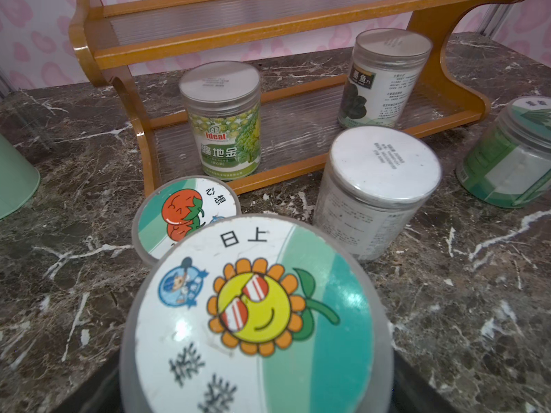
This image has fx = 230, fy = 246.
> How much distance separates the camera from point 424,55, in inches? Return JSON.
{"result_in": 10.6}
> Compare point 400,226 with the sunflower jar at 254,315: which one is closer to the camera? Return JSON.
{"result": "sunflower jar at 254,315"}
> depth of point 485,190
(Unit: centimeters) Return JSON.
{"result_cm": 29.4}
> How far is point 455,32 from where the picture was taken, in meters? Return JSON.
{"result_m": 0.650}
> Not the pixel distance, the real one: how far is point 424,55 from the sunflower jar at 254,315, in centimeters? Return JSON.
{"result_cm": 32.1}
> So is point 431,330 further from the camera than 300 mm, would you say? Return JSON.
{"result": false}
